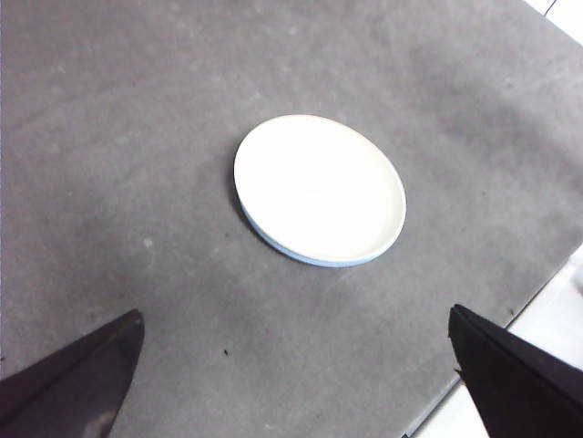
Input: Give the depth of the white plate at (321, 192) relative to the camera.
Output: 49.2 cm.
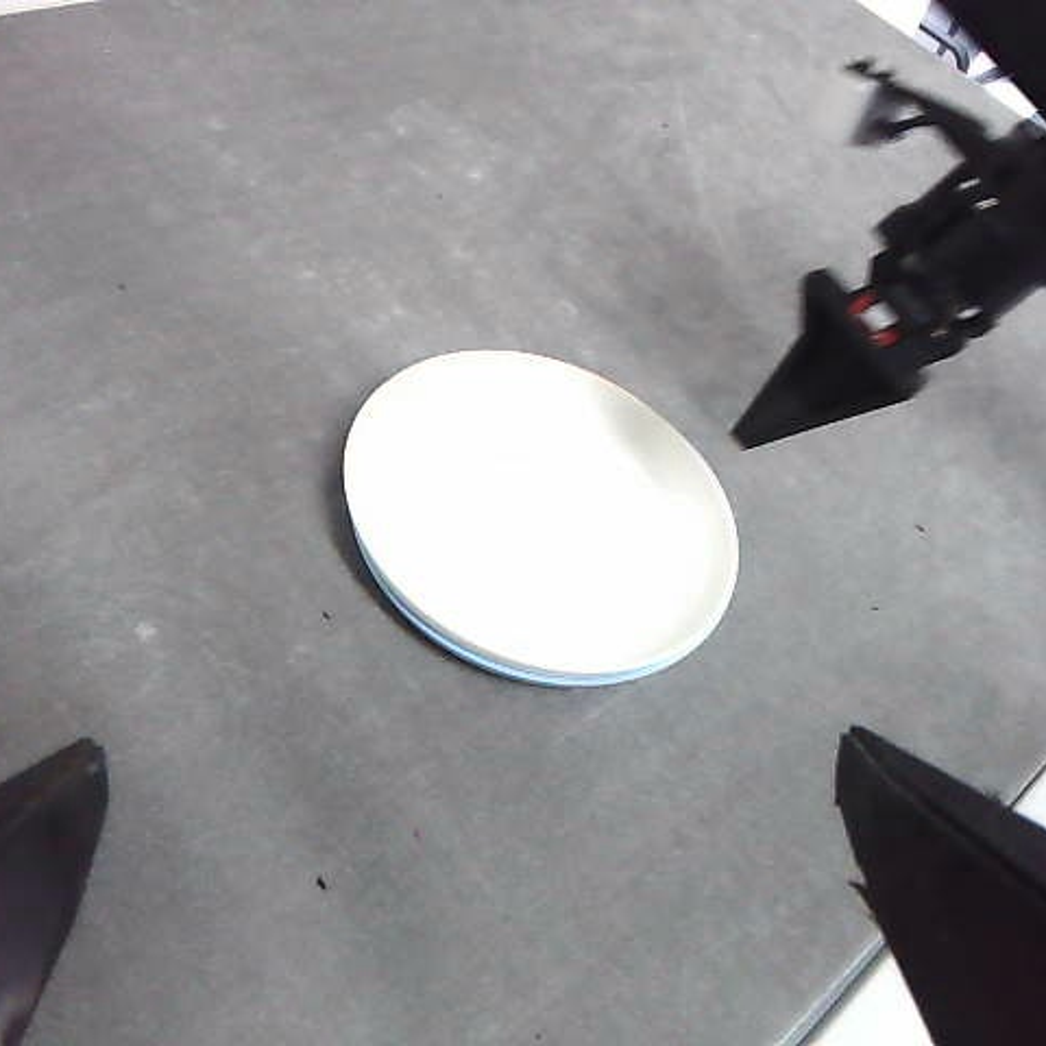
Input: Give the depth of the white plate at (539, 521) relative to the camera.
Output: 51.0 cm.
